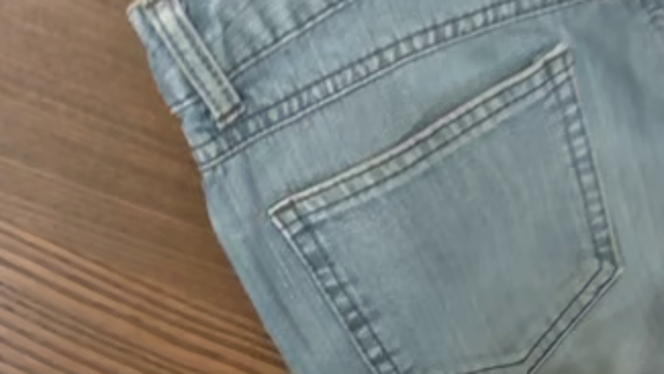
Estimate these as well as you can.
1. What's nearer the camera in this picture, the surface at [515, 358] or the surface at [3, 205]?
the surface at [3, 205]
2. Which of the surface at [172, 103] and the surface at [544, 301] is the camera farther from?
the surface at [544, 301]
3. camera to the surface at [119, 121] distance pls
25.3 cm
